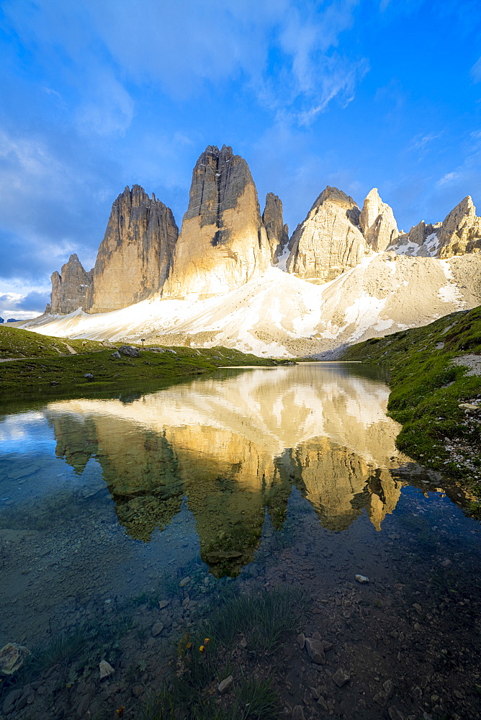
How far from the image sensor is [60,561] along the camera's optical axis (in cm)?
737

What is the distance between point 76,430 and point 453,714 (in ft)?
73.8

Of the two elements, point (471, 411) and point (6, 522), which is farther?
point (471, 411)

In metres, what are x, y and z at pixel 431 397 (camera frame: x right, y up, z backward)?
(12.26, -2.42, -17.92)

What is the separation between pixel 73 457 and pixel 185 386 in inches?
1334

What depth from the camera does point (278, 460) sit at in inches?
545

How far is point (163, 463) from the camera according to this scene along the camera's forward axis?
14.0 meters

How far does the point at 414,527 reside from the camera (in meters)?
7.95

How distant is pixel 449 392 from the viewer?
1659 cm

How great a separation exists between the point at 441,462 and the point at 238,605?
1026cm

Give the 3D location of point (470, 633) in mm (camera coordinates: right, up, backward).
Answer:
(4012, -4765, -4875)

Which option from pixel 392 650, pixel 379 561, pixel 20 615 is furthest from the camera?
pixel 379 561

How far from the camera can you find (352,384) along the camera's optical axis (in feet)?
152

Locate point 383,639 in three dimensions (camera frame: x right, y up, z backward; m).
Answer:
(2.50, -4.90, -4.90)

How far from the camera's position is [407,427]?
15.9 meters

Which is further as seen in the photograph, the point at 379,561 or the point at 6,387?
the point at 6,387

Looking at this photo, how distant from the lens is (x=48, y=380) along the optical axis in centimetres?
5300

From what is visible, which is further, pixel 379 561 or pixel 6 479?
pixel 6 479

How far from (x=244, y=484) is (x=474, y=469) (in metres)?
8.74

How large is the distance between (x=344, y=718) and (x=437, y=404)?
15835 millimetres

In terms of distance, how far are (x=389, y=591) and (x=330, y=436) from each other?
11648mm

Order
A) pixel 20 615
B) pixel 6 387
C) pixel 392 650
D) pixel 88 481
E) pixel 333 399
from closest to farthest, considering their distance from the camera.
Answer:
pixel 392 650, pixel 20 615, pixel 88 481, pixel 333 399, pixel 6 387

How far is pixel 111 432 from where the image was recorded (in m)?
19.7
